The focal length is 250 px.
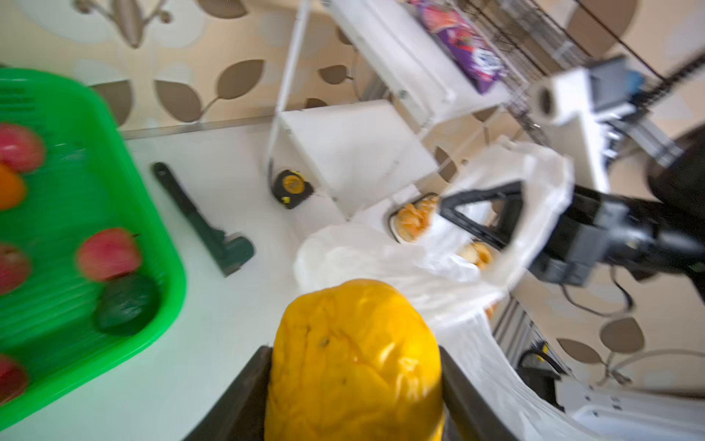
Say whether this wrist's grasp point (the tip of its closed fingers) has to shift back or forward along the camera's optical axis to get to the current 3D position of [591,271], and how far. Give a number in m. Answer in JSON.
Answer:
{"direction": "forward", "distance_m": 0.079}

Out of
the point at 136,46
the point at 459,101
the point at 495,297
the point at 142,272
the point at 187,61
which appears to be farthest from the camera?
the point at 187,61

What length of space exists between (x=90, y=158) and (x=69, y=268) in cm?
16.1

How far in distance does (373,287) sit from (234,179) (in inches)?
18.79

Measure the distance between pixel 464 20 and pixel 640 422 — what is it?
0.577 m

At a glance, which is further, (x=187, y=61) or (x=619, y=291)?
(x=619, y=291)

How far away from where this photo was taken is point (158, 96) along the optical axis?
0.439 m

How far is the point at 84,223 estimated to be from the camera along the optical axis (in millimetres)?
341

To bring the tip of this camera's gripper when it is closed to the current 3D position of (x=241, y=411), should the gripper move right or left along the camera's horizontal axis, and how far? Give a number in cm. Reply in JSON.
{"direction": "left", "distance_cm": 2.5}

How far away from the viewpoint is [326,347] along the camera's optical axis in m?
0.071

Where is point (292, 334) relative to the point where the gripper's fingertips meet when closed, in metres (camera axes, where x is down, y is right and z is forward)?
(-0.018, -0.018, -0.018)

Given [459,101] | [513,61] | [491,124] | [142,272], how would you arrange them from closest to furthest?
[459,101], [142,272], [513,61], [491,124]

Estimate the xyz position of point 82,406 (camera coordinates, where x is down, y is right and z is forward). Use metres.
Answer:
(0.191, -0.297, 0.270)

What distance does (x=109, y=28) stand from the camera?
0.337 metres

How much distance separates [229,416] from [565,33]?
69.5 centimetres

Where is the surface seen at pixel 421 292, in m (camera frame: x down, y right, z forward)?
(0.045, 0.046, 0.163)

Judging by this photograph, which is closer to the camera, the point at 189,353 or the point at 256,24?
the point at 189,353

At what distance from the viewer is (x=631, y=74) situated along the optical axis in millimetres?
169

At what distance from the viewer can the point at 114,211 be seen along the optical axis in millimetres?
359

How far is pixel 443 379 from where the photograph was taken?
73 mm

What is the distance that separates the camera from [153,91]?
429mm

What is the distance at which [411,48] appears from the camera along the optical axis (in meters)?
0.224

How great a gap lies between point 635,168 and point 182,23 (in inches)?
32.84

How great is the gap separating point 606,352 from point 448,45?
2.508ft

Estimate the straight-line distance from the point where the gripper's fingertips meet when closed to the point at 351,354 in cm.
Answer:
3.0

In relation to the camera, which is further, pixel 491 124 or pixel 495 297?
pixel 491 124

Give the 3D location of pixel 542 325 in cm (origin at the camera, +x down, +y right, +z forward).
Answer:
(27.2, 52.9, 68.2)
